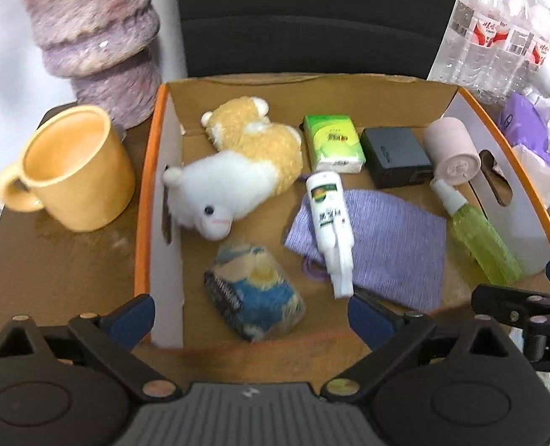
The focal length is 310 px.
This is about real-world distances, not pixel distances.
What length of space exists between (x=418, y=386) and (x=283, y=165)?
7.84 inches

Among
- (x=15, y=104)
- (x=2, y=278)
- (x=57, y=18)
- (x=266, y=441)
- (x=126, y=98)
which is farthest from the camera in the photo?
(x=15, y=104)

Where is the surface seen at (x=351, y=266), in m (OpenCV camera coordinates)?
(0.055, 0.031, 0.219)

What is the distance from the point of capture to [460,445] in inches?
1.47

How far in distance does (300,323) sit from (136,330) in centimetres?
13.4

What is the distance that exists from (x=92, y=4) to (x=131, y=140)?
162 millimetres

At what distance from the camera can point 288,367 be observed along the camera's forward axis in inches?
8.16

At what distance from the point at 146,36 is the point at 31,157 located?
0.515ft

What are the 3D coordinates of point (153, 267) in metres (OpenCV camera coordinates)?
(-0.072, 0.027, 0.176)

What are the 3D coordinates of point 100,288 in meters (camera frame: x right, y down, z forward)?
(-0.144, 0.055, 0.227)

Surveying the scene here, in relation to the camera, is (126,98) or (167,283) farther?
(126,98)

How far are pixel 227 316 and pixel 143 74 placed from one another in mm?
263

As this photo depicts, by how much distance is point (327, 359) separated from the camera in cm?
21.1

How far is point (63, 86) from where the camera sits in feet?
1.139

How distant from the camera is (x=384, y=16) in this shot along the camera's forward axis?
22.6 centimetres

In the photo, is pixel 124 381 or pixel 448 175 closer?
pixel 124 381

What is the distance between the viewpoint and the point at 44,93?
34.7 centimetres

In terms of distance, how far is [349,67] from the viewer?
0.905 feet

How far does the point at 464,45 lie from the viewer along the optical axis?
12.43 inches

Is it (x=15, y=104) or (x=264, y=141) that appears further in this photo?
(x=15, y=104)

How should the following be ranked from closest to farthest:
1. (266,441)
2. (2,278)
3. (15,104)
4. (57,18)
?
(266,441) → (57,18) → (2,278) → (15,104)

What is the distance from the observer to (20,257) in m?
0.233

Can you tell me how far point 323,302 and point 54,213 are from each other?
9.43 inches
